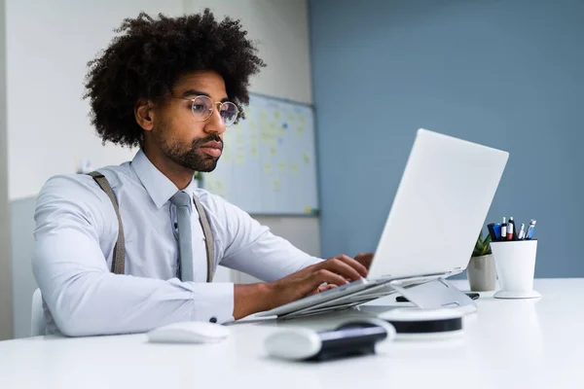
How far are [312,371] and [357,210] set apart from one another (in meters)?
4.05

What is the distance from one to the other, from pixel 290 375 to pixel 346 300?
1.69 ft

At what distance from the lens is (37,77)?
9.79 ft

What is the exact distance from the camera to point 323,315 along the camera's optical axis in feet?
3.76

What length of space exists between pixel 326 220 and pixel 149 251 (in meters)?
3.39

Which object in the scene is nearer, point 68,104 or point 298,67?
point 68,104

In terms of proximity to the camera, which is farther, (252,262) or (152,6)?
(152,6)

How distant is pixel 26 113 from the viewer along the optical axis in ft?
9.55

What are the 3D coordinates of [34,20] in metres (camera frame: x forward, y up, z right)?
(3.00, 0.84, -1.24)

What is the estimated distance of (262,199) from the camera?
4.36 metres

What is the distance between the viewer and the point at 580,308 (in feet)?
3.60

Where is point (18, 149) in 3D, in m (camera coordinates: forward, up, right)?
(2.87, 0.21, -1.26)

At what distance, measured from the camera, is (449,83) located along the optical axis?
14.0 ft

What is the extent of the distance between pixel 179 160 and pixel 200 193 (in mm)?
197

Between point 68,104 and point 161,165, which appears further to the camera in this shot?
point 68,104

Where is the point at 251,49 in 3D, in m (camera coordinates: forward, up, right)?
(2.01, 0.47, -0.13)

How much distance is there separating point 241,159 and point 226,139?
0.20 metres

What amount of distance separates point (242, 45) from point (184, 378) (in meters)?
1.45

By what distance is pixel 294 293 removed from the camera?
115cm

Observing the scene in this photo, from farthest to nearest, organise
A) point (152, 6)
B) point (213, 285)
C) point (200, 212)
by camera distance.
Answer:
point (152, 6) > point (200, 212) > point (213, 285)

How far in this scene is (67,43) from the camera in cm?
315

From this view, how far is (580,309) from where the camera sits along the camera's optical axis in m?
1.08

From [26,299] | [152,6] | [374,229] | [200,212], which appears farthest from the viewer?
[374,229]
